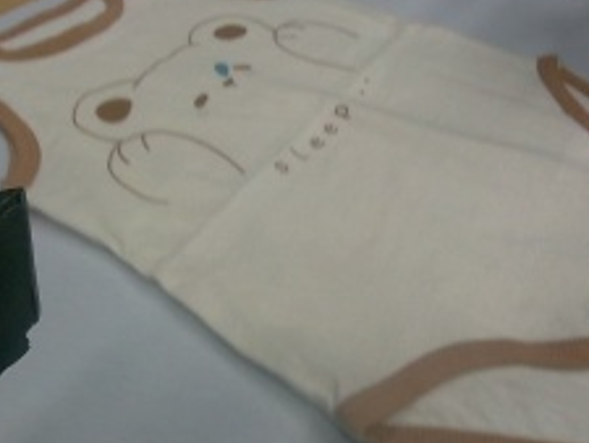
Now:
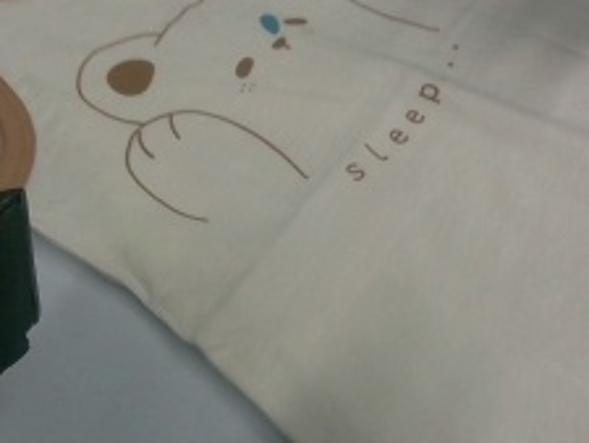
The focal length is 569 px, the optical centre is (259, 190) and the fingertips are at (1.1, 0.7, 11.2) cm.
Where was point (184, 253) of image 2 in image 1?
[149, 223]
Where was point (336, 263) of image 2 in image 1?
[262, 226]
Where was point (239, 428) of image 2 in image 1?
[184, 331]
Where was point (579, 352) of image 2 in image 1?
[443, 279]
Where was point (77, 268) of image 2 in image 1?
[68, 235]
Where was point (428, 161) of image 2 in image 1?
[338, 158]
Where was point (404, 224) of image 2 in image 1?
[316, 200]
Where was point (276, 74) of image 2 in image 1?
[225, 104]
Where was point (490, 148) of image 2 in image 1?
[387, 147]
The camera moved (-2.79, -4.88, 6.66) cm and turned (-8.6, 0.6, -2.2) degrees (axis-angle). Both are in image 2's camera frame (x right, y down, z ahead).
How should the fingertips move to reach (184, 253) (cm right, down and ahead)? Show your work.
Match in image 1: (149, 223)
Lens distortion: small
Corrected for the turn = (149, 223) rotated by (8.6, -0.6, 2.2) degrees = (143, 133)
Disparity in y = 133 - 253 = -120 px
Pixels from centre = 133 - 190 = -57 px
Depth = (focal length · move down - pixels from centre · move ahead) / disparity = (569 · (-4.88) - (-57) · 6.66) / (-120) = (-2776.72 - (-379.62)) / (-120) = -2397.1 / (-120) = 20.0 cm
Right of the camera = (x - centre x) · depth / focal length = (184 - 259) · 20.0 / 569 = -2.6 cm
Down from the camera = (y - centre y) · depth / focal length = (253 - 190) · 20.0 / 569 = 2.2 cm
Offset = (right, down, depth) - fingertips = (-2.6, 2.2, 20.0) - (1.1, 0.7, 11.2) = (-3.7, 1.5, 8.8) cm
Between the fingers? no
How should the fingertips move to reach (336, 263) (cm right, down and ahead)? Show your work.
Match in image 1: (262, 226)
Lens distortion: small
Corrected for the turn = (262, 226) rotated by (8.6, -0.6, 2.2) degrees = (256, 140)
Disparity in y = 140 - 263 = -123 px
Pixels from centre = 140 - 190 = -50 px
Depth = (focal length · move down - pixels from centre · move ahead) / disparity = (569 · (-4.88) - (-50) · 6.66) / (-123) = (-2776.72 - (-333)) / (-123) = -2443.72 / (-123) = 19.9 cm
Right of the camera = (x - centre x) · depth / focal length = (336 - 259) · 19.9 / 569 = 2.7 cm
Down from the camera = (y - centre y) · depth / focal length = (263 - 190) · 19.9 / 569 = 2.6 cm
Offset = (right, down, depth) - fingertips = (2.7, 2.6, 19.9) - (1.1, 0.7, 11.2) = (1.6, 1.9, 8.7) cm
Between the fingers? no
